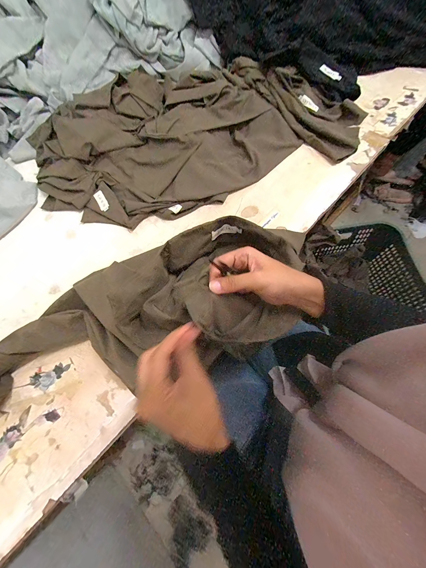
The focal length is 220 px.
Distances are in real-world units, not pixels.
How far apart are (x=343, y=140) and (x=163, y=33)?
568 mm

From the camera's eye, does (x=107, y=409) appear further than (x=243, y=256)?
Yes

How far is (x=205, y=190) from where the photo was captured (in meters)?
0.482

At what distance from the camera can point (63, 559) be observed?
20.35 inches

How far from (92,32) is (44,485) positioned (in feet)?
3.106

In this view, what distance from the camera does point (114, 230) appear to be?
470 millimetres

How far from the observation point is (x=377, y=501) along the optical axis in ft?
0.516

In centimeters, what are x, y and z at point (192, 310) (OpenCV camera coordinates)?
(-2.4, 3.1, 26.3)

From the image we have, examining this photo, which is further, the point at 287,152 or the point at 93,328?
the point at 287,152

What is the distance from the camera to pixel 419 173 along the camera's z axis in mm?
1322

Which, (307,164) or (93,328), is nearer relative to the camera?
(93,328)

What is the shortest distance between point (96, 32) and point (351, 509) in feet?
3.238

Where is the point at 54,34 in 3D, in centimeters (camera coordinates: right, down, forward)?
(-39.4, -62.2, 55.8)

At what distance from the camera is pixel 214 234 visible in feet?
1.233

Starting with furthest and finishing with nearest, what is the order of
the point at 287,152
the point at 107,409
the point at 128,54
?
the point at 128,54 → the point at 287,152 → the point at 107,409

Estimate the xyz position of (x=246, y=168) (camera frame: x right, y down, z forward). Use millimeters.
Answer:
(77, -264, 511)

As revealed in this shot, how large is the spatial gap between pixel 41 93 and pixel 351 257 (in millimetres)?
1207

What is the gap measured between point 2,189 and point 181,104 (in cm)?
45.7

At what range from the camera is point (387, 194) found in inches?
52.19

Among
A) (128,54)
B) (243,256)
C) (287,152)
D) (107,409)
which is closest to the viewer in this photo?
(243,256)

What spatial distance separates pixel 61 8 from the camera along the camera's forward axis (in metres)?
0.552

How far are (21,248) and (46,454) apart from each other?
39.2 cm

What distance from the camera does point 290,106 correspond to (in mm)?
543
